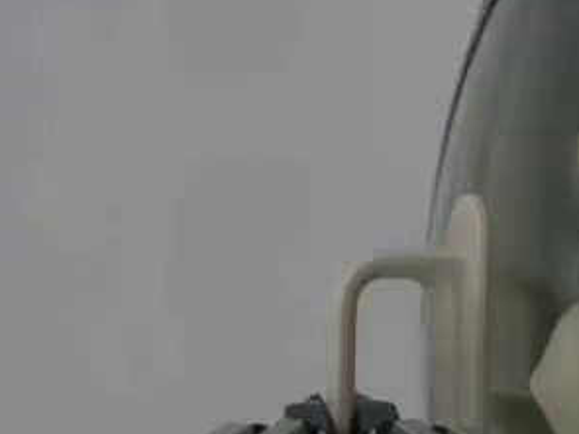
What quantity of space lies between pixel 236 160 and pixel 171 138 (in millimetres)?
53

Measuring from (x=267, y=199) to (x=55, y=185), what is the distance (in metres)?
0.164

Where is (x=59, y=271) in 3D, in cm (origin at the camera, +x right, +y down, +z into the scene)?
(-17.6, 4.2, 49.9)

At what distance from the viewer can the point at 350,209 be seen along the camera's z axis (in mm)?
504

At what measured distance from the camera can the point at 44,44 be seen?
0.519 meters

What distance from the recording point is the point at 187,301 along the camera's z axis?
0.495 metres

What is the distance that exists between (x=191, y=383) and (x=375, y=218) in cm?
18.9

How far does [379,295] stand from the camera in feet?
1.635

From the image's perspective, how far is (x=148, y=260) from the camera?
50.0 cm

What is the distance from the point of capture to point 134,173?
19.94 inches

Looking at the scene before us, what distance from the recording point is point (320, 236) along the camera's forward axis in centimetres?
50.2

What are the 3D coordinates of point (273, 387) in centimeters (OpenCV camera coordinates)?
(-1.2, 12.9, 48.5)

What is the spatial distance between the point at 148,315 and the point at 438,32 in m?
0.318

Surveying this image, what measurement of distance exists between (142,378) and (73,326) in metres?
0.065

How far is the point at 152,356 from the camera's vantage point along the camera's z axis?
0.489 meters

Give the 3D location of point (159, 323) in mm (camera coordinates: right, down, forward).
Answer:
(-98, 81, 493)

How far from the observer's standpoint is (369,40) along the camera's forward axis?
51.8 cm

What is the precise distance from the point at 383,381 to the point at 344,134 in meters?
0.194
